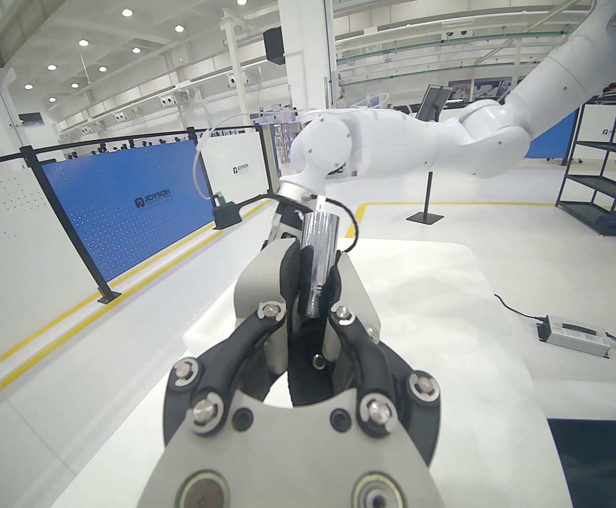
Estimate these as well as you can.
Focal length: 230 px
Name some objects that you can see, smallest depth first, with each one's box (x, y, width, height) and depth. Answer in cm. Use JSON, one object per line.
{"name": "blue barrier panel", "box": [43, 141, 170, 140], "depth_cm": 194.6}
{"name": "black monitor stand", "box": [406, 171, 37, 54], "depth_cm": 236.8}
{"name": "white barrier panel", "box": [202, 132, 67, 71], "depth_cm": 323.3}
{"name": "black wall speaker", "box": [263, 27, 22, 38], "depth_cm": 425.0}

